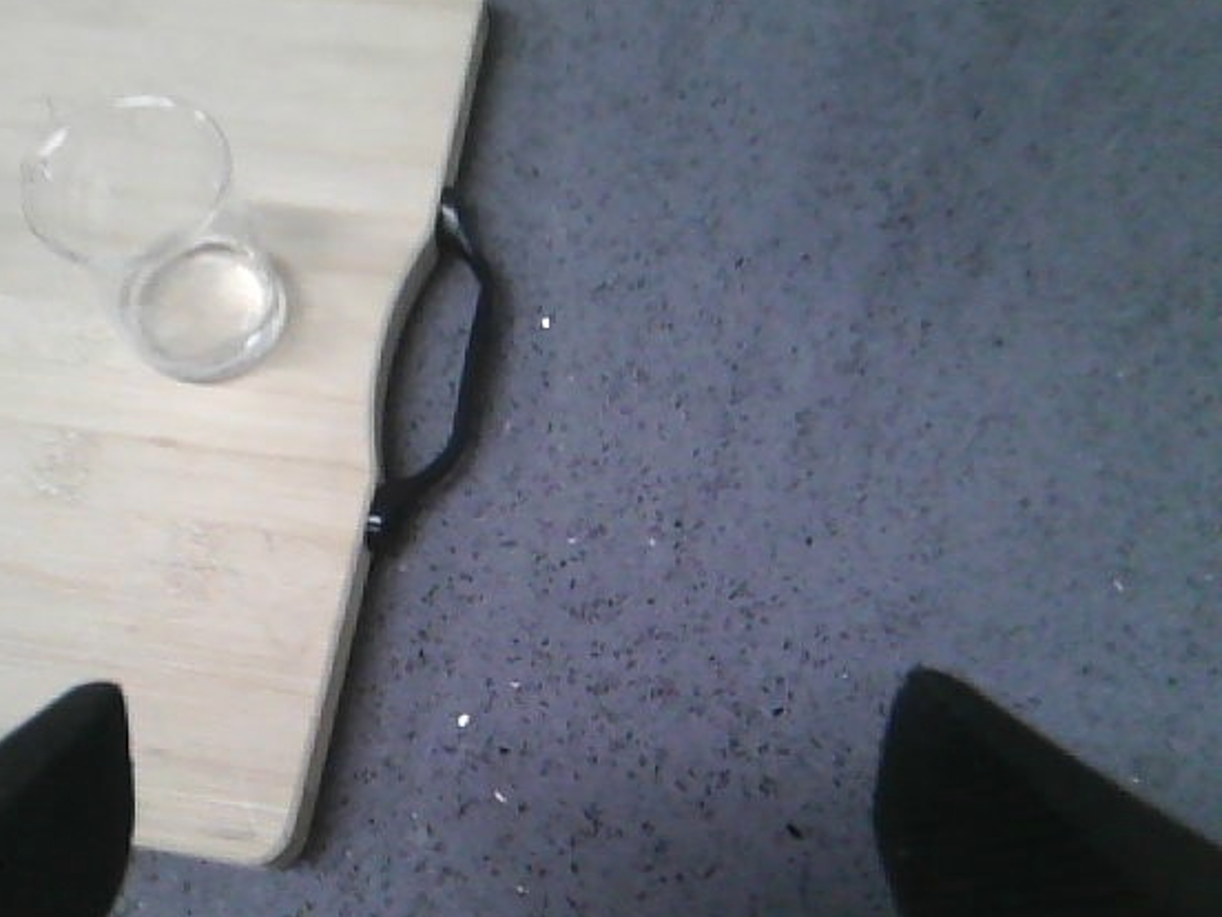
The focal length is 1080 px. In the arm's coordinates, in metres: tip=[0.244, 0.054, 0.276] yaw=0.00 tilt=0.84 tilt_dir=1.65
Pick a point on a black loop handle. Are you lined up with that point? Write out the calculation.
Black loop handle: pixel (397, 495)
Where the gripper would land, going straight down: (588, 899)
Gap right in the picture: about -0.045 m
Gap up in the picture: about 0.100 m
Picture right, in the arm's axes = (cos(yaw), sin(yaw)) = (cos(0.00), sin(0.00)) = (1.000, 0.000)
Picture up, in the arm's axes = (-sin(yaw), cos(yaw)) = (0.000, 1.000)
Move = gap right * picture right + gap up * picture up = -0.045 * (1.000, 0.000) + 0.100 * (0.000, 1.000) = (-0.045, 0.100) m
New position = tip + move = (0.244, 0.054) + (-0.045, 0.100) = (0.199, 0.154) m
Distance to move = sqrt((-0.045)^2 + 0.100^2) = 0.110 m
Lined up (within 0.02 m)? 0.110 >= 0.02, so no
